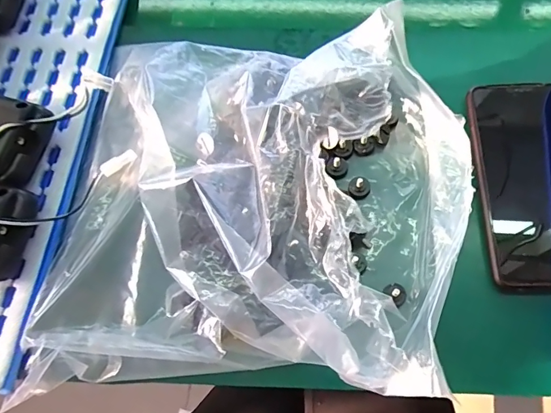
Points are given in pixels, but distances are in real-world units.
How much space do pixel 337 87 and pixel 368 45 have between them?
0.168 feet

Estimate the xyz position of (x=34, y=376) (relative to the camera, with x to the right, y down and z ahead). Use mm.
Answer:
(-153, 110, 296)

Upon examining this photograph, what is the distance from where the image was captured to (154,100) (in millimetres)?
321

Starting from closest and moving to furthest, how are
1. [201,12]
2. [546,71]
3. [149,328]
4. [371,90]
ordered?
[371,90] → [149,328] → [546,71] → [201,12]

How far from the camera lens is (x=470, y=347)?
0.859 feet

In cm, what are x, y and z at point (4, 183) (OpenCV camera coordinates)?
(-19.0, -1.6, 33.4)

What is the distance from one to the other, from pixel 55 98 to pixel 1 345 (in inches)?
7.49

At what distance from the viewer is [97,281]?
1.013 ft

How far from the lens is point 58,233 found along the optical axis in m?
0.339

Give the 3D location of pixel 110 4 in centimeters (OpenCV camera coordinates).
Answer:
(-14.3, -17.8, 40.7)

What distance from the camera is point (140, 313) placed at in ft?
1.015

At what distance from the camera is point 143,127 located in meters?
0.326

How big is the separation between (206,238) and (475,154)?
20.3 centimetres

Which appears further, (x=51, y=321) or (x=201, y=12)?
(x=201, y=12)

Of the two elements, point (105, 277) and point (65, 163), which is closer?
point (105, 277)

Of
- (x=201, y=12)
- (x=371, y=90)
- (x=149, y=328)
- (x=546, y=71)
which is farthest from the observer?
(x=201, y=12)

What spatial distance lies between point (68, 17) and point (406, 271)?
0.359 metres

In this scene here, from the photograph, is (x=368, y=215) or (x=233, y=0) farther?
(x=233, y=0)

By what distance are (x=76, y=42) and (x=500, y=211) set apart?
2.237 ft

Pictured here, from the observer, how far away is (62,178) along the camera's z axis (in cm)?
35.4

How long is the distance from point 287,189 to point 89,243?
0.534 feet

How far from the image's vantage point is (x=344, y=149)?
0.331 meters

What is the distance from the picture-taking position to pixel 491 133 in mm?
709
